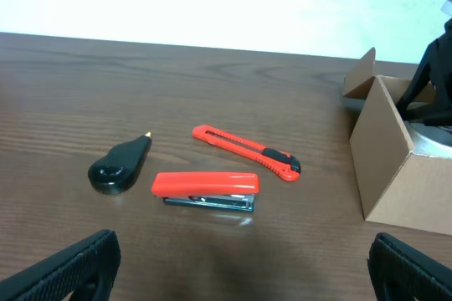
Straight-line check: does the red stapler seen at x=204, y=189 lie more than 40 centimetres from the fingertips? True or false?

False.

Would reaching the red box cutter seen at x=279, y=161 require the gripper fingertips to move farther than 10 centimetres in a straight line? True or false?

True.

